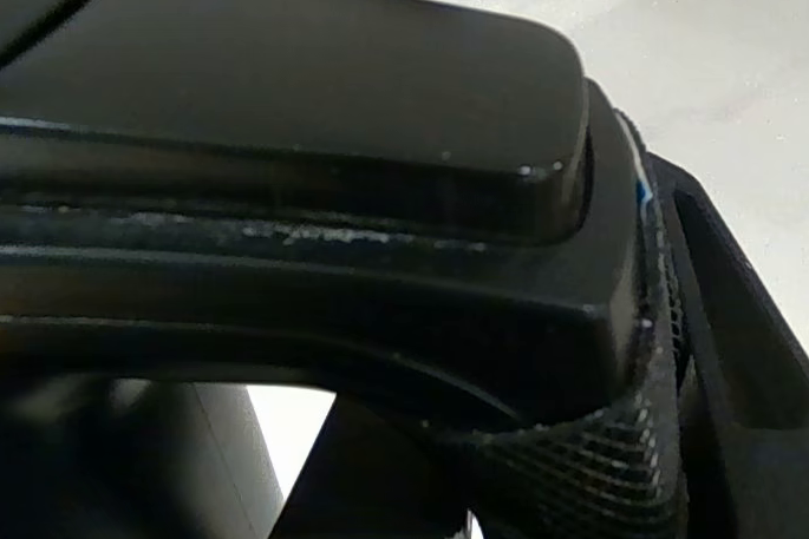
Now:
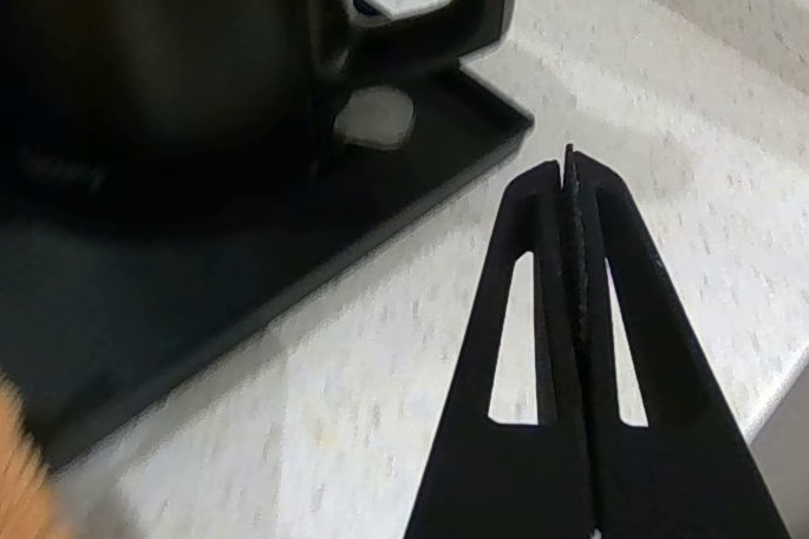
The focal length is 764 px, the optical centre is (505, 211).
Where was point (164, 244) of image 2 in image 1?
out of view
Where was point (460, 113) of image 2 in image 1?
out of view
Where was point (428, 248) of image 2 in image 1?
out of view
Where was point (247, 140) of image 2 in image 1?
out of view
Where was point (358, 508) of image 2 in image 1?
out of view
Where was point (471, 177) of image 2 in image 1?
out of view
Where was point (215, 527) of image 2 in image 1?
out of view
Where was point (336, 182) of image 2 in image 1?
out of view
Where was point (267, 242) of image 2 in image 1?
out of view
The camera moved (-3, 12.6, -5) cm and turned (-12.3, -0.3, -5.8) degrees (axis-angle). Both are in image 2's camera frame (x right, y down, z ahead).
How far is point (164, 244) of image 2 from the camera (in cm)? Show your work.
In image 1: out of view, so can't triangulate
Depth by eye ≈ 24.8 cm
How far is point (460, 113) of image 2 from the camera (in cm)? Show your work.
In image 1: out of view, so can't triangulate
Depth by eye ≈ 30.4 cm
